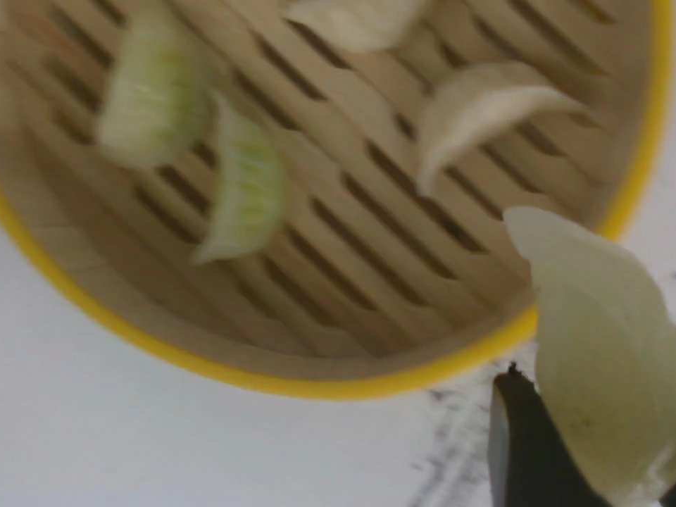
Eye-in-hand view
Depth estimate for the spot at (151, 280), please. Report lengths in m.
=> Seen from the camera, the spot at (151, 280) lies at a depth of 0.236 m.
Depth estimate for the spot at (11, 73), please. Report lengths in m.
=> Seen from the camera, the spot at (11, 73) lies at a depth of 0.236 m.
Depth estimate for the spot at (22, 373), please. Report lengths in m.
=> Seen from the camera, the spot at (22, 373) lies at a depth of 0.272 m.
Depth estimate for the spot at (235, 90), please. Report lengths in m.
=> Seen from the camera, the spot at (235, 90) lies at a depth of 0.227 m.
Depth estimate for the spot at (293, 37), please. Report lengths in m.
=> Seen from the camera, the spot at (293, 37) lies at a depth of 0.220 m.
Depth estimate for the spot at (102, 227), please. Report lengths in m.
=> Seen from the camera, the spot at (102, 227) lies at a depth of 0.237 m.
